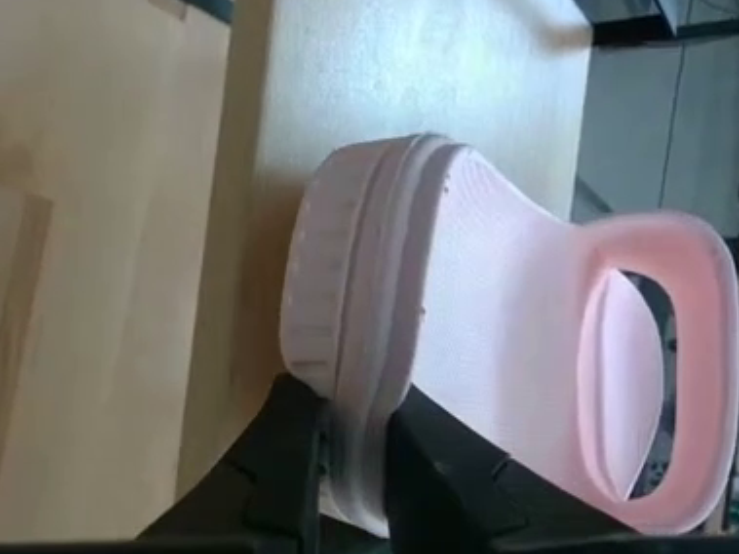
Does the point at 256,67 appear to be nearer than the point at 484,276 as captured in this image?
Yes

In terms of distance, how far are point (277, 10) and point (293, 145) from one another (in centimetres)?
2.7

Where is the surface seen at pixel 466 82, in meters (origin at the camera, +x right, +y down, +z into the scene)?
(0.029, -0.060, 0.201)

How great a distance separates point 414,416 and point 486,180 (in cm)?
7.2

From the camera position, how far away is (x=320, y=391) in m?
0.098

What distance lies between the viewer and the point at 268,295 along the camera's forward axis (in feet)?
0.437

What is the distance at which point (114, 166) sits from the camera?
0.261 meters

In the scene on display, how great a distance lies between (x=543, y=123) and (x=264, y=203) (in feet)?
0.526

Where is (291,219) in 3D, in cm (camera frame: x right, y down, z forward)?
(-1.7, -1.2, 13.7)

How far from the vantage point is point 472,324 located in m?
0.148

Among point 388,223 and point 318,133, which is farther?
point 318,133

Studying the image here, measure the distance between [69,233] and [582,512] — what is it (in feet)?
0.770

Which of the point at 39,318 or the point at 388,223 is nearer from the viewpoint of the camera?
the point at 388,223

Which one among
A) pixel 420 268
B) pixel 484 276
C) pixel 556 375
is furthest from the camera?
pixel 556 375

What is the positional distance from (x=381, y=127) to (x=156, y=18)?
165 millimetres

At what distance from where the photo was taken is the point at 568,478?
18.8 cm

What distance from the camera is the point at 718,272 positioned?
197 millimetres

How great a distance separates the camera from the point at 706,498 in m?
0.180

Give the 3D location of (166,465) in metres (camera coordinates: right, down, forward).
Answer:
(-0.099, 0.092, 0.298)

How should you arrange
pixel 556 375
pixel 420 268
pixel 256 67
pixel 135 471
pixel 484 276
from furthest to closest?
1. pixel 135 471
2. pixel 556 375
3. pixel 484 276
4. pixel 256 67
5. pixel 420 268

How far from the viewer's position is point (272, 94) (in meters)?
0.130

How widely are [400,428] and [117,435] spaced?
0.226 meters

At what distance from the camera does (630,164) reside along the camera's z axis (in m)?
3.861
